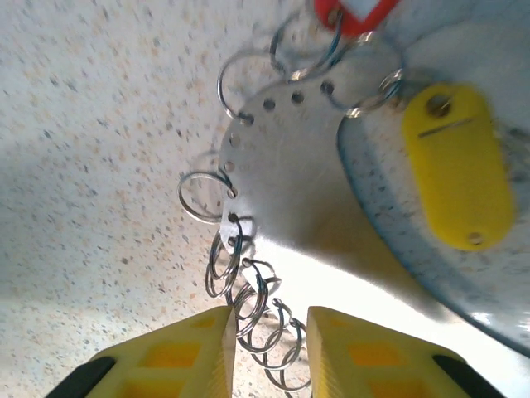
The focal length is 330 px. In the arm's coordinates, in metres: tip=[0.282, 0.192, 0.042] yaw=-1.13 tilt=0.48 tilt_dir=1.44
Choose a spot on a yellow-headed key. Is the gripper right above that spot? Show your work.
Yellow-headed key: pixel (455, 165)
Spot straight below the gripper: (304, 279)
Gap right in the image: about 0.045 m
Gap up in the image: about 0.044 m
Image right, in the arm's axes = (cos(yaw), sin(yaw)) = (cos(-1.13), sin(-1.13)) = (0.427, -0.904)
Image up, in the arm's axes = (-sin(yaw), cos(yaw)) = (0.904, 0.427)
Move = gap right * image right + gap up * image up = 0.045 * (0.427, -0.904) + 0.044 * (0.904, 0.427) = (0.059, -0.022) m
Goal = tip + move = (0.282, 0.192) + (0.059, -0.022) = (0.341, 0.170) m
Length of the move = sqrt(0.059^2 + (-0.022)^2) = 0.063 m
Lined up (within 0.02 m)? 0.063 >= 0.02, so no
